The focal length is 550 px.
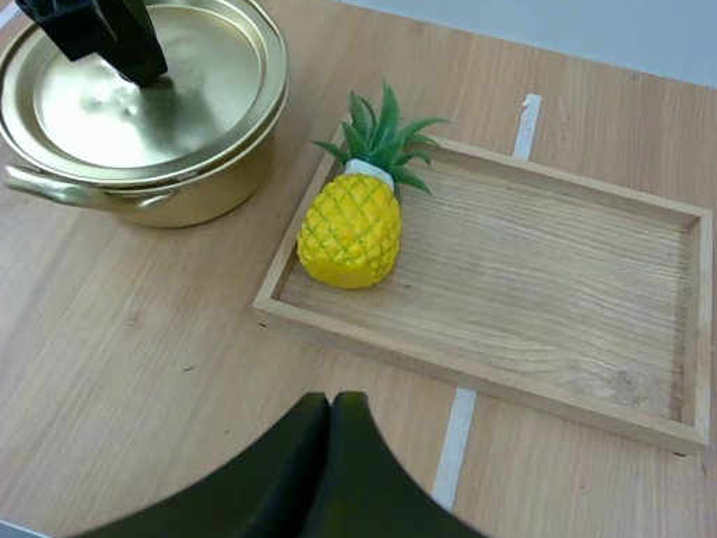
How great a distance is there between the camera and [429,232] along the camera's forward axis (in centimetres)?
35.9

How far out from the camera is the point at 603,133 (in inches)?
16.13

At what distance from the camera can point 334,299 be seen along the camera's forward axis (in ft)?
1.108

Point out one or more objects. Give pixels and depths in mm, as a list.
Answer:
- yellow pineapple (351, 227): 295 mm
- pot (183, 194): 326 mm
- tray floor (559, 278): 342 mm

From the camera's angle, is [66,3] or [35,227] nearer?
[66,3]

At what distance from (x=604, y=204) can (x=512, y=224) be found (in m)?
0.068

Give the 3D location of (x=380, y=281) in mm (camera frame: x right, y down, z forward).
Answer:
(14, 8, 343)

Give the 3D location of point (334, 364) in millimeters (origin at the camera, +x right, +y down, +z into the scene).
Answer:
(-14, 57, 327)

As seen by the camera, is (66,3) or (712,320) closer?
(66,3)

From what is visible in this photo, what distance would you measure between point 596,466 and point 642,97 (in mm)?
301

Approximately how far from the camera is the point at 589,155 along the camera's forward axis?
399 mm

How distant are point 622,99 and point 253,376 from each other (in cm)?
35.6

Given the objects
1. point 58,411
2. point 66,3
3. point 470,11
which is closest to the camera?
point 66,3

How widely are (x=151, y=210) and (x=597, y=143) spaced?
32.2 centimetres

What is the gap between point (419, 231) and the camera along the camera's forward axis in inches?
14.18

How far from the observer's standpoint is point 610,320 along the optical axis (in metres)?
0.327

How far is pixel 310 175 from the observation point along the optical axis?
15.53 inches

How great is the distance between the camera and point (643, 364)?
12.36 inches
